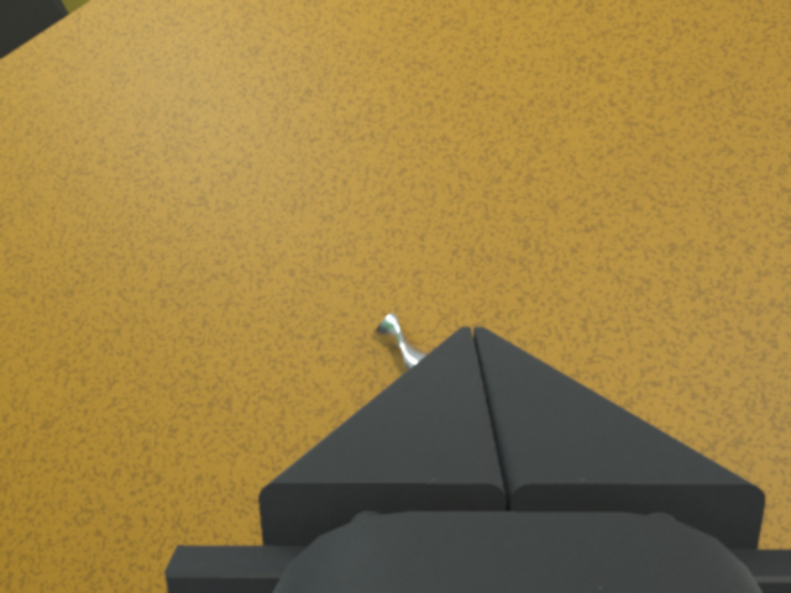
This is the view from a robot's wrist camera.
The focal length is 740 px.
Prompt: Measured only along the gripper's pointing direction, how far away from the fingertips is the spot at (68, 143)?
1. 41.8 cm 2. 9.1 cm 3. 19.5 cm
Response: 3. 19.5 cm

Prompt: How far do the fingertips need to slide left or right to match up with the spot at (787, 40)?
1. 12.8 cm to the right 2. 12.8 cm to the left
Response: 1. 12.8 cm to the right

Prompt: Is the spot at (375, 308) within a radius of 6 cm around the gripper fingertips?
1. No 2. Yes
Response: 1. No

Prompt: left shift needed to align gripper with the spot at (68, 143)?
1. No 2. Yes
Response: 2. Yes

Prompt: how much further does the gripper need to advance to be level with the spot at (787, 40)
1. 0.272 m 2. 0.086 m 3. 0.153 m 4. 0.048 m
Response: 3. 0.153 m

